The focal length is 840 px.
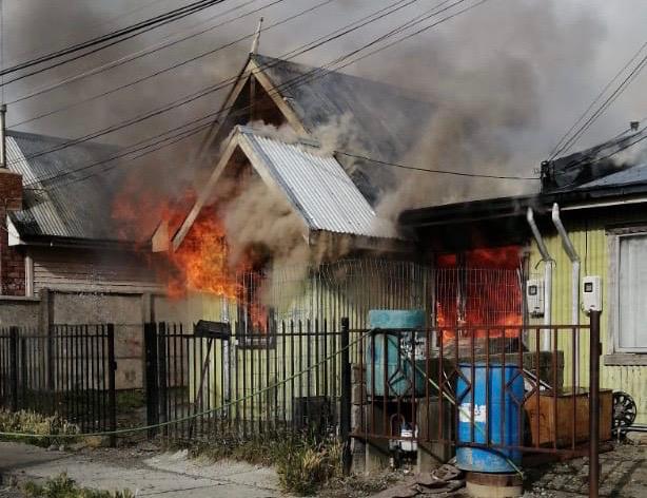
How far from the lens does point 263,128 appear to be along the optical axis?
13406mm

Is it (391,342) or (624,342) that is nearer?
(391,342)

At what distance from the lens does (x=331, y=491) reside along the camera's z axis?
7660 mm

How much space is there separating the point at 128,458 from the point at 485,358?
4.53m

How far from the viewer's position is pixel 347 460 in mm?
8031

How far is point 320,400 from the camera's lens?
8.73 m

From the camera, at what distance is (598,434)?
6.19 metres

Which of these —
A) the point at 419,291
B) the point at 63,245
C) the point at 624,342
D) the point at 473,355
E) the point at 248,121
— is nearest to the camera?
the point at 473,355

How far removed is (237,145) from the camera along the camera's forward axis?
11.8 meters

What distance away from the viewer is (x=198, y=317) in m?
13.9

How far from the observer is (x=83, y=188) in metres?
19.8

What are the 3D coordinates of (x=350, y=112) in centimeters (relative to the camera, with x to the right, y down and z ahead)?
(46, -235, 1452)

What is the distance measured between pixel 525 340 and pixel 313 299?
9.14 feet

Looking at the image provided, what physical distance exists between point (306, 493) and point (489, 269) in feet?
16.0

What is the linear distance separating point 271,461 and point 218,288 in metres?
4.40

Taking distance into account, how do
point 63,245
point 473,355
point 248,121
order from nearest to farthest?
point 473,355 < point 248,121 < point 63,245

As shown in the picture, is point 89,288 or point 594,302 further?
point 89,288

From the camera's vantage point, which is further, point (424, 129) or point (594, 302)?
point (424, 129)

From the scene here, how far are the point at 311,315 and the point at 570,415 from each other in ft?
12.3

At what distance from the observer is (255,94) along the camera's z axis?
46.5ft

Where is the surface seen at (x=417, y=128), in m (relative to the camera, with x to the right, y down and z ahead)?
(1.71, -2.19, 15.29)

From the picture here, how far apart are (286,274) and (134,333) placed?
7.37 m

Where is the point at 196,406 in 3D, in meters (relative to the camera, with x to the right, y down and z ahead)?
(-1.46, 1.82, 9.71)
